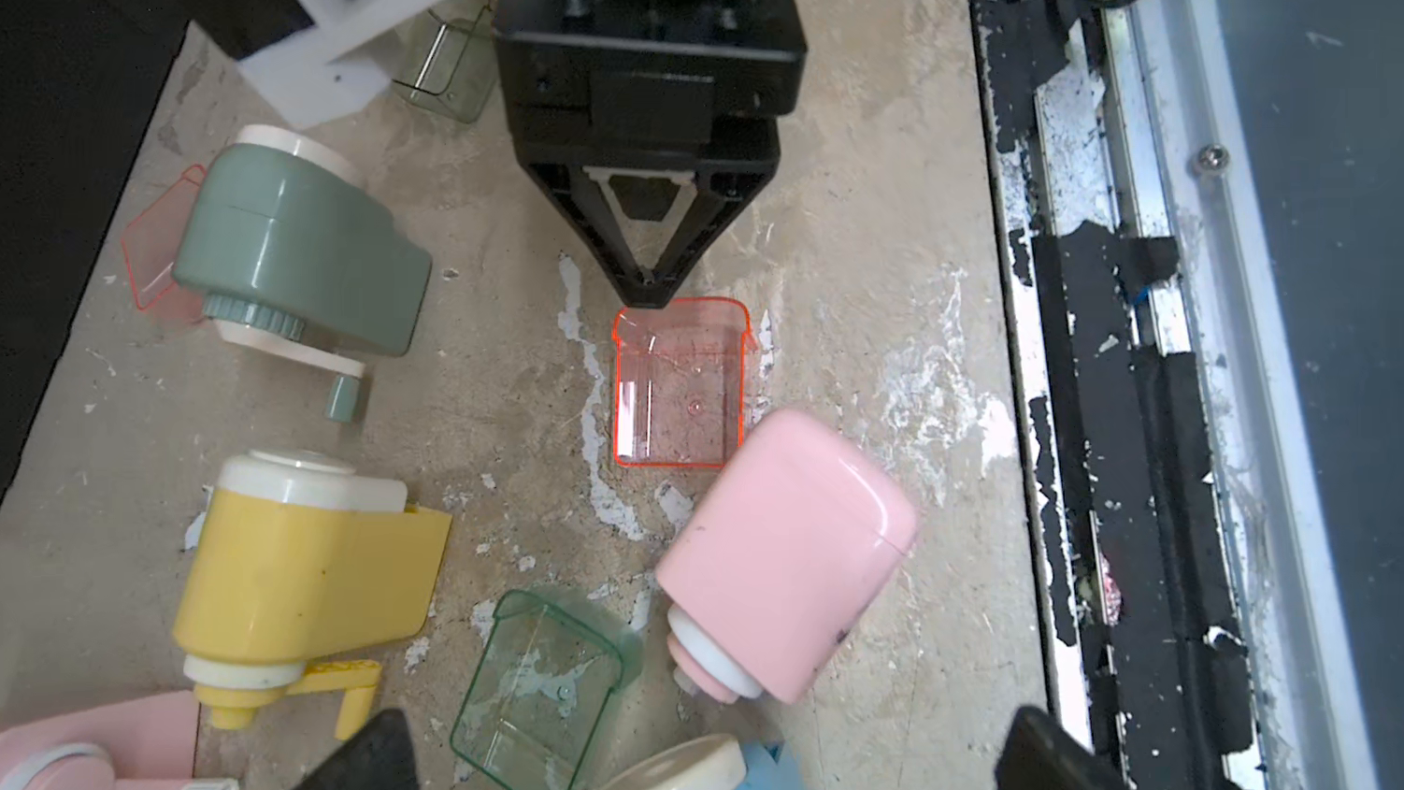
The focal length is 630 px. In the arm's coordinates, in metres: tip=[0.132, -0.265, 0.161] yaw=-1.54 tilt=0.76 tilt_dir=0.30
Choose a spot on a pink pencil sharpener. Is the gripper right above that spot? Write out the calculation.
Pink pencil sharpener: pixel (787, 553)
Where the gripper would land: (786, 669)
Error right in the image: about 0.001 m
Error up in the image: about 0.028 m
Image right, in the arm's axes = (cos(yaw), sin(yaw)) = (cos(-1.54), sin(-1.54)) = (0.031, -1.000)
Image up, in the arm's axes = (-sin(yaw), cos(yaw)) = (1.000, 0.031)
Move = error right * image right + error up * image up = 0.001 * (0.031, -1.000) + 0.028 * (1.000, 0.031) = (0.028, 0.000) m
Goal = tip + move = (0.132, -0.265) + (0.028, 0.000) = (0.160, -0.265) m
Distance to move = sqrt(0.028^2 + 0.000^2) = 0.028 m
Lined up (within 0.02 m)? 0.028 >= 0.02, so no
